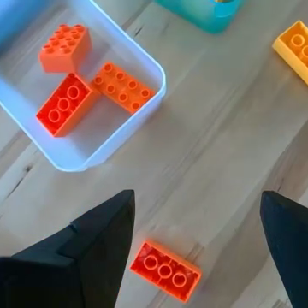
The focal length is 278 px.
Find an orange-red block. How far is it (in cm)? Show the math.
Position in the image: (164, 269)
Opposite edges: (137, 253), (195, 287)
Size in pixels = √((195 − 137)² + (287 − 253)²) = 67 px
Physical size ≈ 6.5 cm
Depth = focal length × physical size / size in pixels = 278 × 6.5 / 67 = 27.0 cm
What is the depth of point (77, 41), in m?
0.280
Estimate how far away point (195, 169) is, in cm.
29.8
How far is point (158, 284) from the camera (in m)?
0.267
